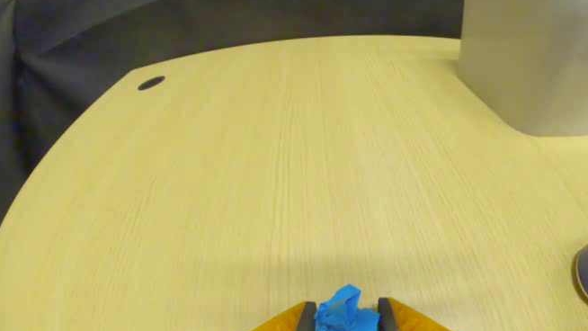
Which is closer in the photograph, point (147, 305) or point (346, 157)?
point (147, 305)

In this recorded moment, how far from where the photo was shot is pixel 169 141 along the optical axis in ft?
1.059

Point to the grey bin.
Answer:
(546,41)

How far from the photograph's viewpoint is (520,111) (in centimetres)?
24.6

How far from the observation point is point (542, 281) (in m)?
0.126

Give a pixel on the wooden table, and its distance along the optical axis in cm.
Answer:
(271, 175), 24.9 cm

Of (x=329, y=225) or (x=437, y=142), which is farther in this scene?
(x=437, y=142)

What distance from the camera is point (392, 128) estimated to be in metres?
0.283

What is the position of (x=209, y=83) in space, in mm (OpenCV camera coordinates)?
(-144, -155, 449)

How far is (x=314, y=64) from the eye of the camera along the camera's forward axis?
1.489 ft

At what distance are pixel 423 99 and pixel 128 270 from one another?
37.4 centimetres

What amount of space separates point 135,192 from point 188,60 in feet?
1.507

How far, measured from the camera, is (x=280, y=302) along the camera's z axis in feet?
0.518

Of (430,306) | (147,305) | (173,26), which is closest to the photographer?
(430,306)

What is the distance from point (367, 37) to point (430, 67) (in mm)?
230

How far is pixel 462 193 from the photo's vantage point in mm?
202

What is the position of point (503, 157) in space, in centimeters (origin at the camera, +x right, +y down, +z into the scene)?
(20.3, -1.2, 22.7)

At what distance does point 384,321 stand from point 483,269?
0.094m

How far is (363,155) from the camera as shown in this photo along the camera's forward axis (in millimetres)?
254
